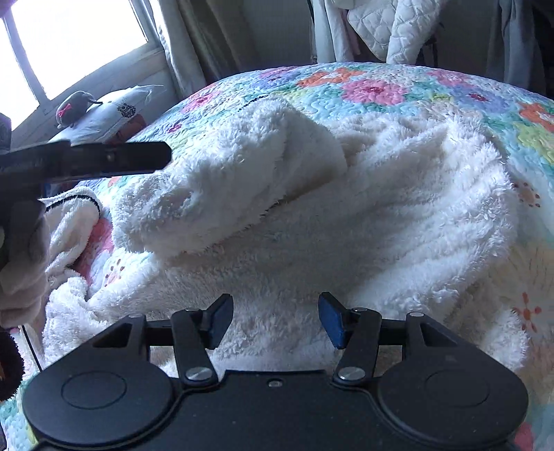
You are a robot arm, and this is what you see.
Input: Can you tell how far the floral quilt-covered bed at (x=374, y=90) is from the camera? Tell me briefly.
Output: 45.6 cm from the camera.
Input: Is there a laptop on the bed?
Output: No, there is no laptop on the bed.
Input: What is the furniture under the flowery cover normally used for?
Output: It is a bed, normally used for sleeping.
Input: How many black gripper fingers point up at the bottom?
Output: There are two black gripper fingers.
